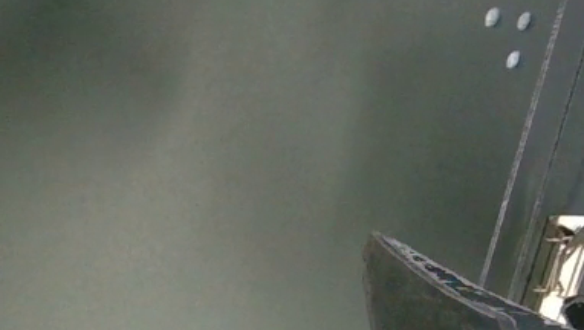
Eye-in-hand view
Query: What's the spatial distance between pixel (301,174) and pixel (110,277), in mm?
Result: approximately 78 mm
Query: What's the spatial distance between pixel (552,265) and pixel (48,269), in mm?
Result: approximately 214 mm
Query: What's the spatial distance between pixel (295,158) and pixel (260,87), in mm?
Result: approximately 31 mm
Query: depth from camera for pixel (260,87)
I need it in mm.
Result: approximately 225 mm
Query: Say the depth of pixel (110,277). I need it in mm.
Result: approximately 224 mm
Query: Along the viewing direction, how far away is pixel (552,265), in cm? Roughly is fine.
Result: approximately 31 cm
